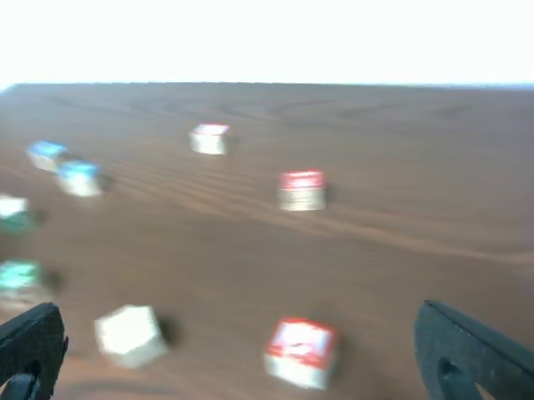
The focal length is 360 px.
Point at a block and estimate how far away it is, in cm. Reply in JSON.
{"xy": [129, 335], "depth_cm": 26.8}
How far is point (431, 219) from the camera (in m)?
0.34
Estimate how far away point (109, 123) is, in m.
0.64
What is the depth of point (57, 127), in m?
0.67
